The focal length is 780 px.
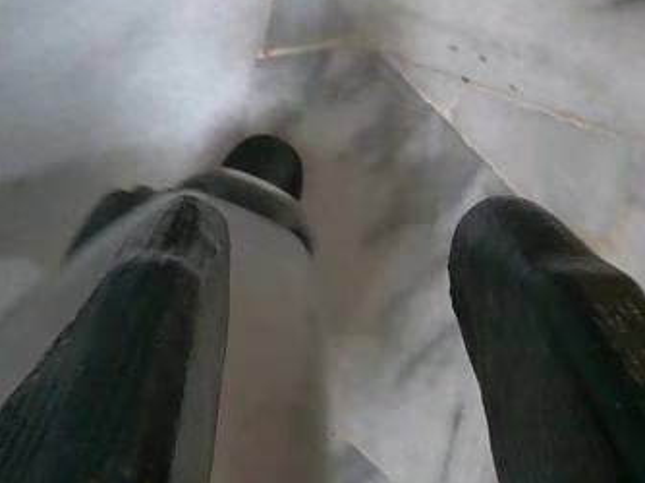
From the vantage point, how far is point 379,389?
2.177 ft

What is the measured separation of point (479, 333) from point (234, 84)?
1.819 feet

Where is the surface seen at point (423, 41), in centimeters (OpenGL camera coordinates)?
(8.1, 16.1, -63.0)

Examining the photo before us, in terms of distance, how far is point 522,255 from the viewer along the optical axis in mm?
83

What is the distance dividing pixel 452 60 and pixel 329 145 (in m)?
0.121

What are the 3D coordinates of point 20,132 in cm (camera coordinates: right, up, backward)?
(-24.7, 8.8, -62.1)

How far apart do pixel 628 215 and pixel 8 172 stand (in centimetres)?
51.0

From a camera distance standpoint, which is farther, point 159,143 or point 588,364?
point 159,143

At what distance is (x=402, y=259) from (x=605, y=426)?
59.2 cm

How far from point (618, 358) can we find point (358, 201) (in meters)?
0.582

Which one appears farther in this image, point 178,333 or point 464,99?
point 464,99

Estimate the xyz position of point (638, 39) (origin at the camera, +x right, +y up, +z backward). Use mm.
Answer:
(253, 163, -635)

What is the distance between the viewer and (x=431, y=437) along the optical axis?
0.670 m

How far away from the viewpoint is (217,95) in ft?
2.056

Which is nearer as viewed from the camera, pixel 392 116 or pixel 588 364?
pixel 588 364

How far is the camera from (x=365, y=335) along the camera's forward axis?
65.9cm

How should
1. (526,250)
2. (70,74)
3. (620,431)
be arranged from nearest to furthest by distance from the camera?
(620,431)
(526,250)
(70,74)

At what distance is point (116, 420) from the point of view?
6.2 centimetres

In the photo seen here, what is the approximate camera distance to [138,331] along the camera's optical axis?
0.070 m

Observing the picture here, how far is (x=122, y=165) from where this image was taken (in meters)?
0.630

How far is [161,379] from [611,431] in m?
0.036

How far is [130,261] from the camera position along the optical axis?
8.0cm

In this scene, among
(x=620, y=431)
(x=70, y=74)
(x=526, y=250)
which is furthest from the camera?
(x=70, y=74)
